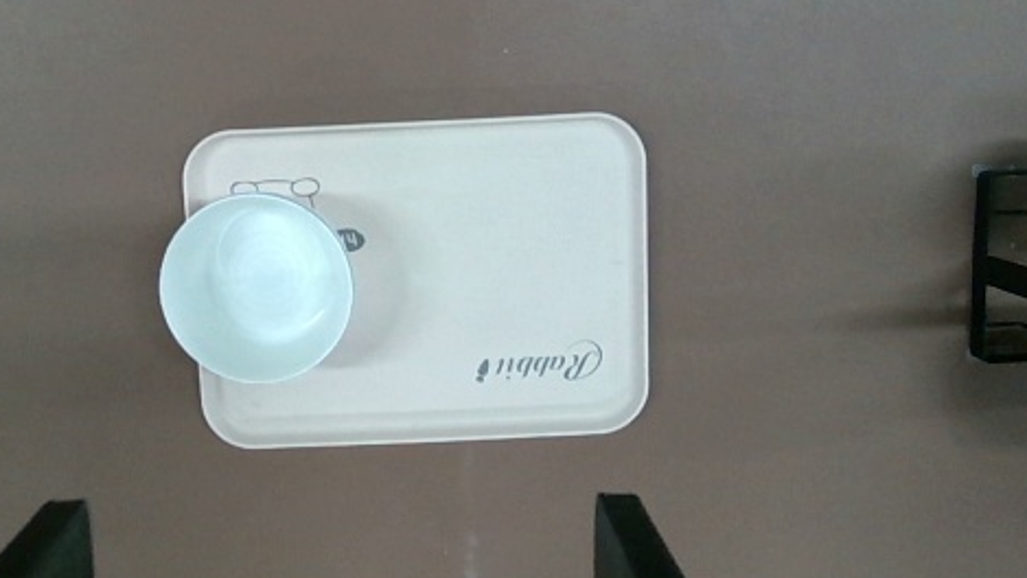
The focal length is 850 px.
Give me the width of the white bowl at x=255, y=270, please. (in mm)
119 millimetres
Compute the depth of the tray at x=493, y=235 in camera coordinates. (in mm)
573 millimetres
